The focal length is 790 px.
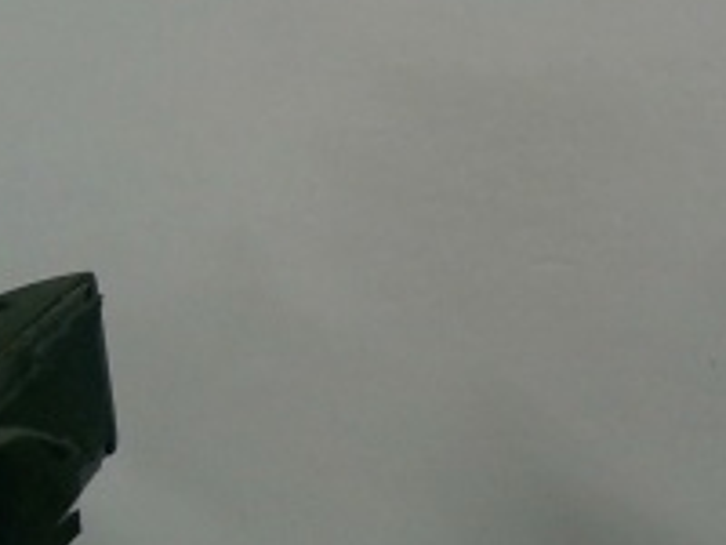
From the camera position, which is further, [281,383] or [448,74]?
[448,74]

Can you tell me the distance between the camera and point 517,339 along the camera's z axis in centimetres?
16.0

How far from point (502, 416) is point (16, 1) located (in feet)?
0.557

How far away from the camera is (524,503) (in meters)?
0.146

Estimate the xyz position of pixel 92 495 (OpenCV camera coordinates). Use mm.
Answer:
(-51, 42, 154)

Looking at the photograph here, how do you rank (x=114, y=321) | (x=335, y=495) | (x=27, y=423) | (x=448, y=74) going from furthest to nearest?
1. (x=448, y=74)
2. (x=114, y=321)
3. (x=335, y=495)
4. (x=27, y=423)

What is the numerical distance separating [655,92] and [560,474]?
3.77 inches

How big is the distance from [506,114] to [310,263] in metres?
0.059

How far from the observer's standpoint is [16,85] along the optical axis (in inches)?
8.02

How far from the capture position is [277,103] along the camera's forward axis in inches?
7.62

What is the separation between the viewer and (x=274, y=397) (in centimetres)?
15.9

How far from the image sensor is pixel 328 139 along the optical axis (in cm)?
18.7

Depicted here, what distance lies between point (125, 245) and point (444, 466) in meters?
0.085

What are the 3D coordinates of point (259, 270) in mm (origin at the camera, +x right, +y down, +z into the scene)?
(-22, 0, 173)

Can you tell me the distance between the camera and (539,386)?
0.155 metres

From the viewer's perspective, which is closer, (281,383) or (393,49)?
(281,383)

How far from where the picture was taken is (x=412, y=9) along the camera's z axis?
204mm

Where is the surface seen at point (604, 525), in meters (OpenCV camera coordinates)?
(0.044, 0.046, 0.142)

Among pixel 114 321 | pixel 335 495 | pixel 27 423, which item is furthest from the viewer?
pixel 114 321

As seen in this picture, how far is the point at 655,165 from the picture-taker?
17.5 centimetres

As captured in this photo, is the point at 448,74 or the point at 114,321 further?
the point at 448,74

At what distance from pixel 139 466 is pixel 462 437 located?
0.063 m
